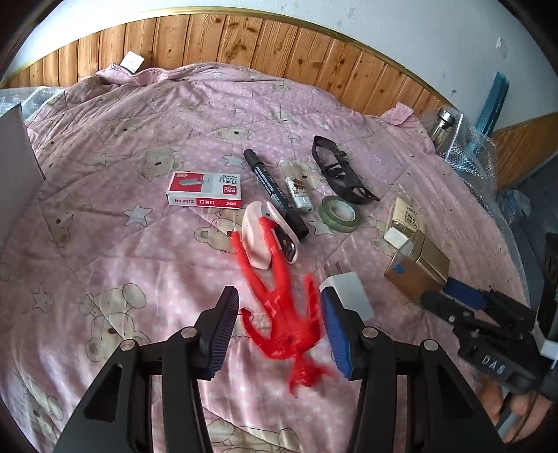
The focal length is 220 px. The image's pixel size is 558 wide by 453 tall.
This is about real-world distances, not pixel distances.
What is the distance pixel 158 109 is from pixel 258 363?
0.408m

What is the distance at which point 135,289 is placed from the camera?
127mm

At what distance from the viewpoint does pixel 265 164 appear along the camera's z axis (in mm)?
255

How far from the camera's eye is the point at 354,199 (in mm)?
235

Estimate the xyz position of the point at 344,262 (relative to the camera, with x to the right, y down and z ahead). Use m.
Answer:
(0.061, 0.025, 0.194)

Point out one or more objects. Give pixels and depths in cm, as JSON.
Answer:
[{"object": "pink quilt", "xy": [140, 261], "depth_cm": 14.0}, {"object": "white charger plug", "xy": [349, 293], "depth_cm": 15.4}, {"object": "pink-and-white stapler", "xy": [258, 240], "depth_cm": 16.2}]

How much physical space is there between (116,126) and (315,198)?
1.053 ft

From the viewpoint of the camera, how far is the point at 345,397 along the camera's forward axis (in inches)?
4.57

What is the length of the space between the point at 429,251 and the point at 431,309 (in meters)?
0.058

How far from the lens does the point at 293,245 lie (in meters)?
0.167

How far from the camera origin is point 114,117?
0.233 m

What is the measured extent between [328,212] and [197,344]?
184 mm

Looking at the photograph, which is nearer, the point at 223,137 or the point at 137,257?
the point at 137,257

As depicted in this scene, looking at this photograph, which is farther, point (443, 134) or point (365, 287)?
point (443, 134)

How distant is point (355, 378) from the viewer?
0.207 feet

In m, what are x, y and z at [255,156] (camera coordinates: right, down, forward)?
(-0.028, -0.095, 0.245)

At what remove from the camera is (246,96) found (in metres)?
0.408

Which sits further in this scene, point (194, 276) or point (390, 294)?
point (390, 294)
